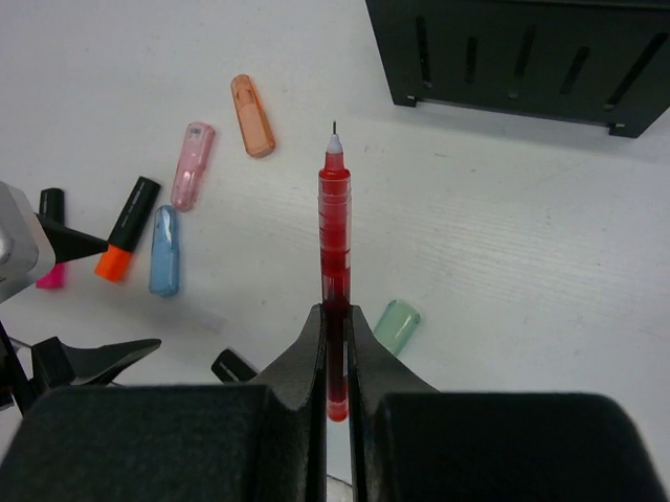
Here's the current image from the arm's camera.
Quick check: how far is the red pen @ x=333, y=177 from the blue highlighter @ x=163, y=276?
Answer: About 0.308 meters, straight-line.
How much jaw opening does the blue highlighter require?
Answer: My estimate is 0.025 meters.
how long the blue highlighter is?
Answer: 0.087 meters end to end.
